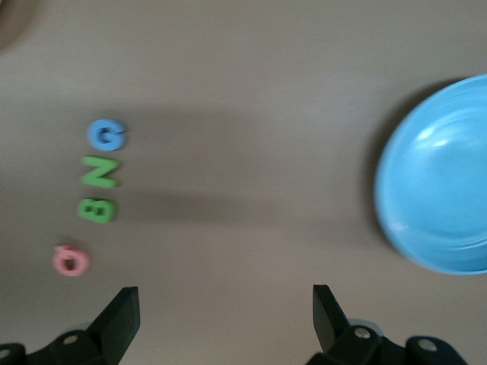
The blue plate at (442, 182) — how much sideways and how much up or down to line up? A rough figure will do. right: 215 millimeters, up: 44 millimeters
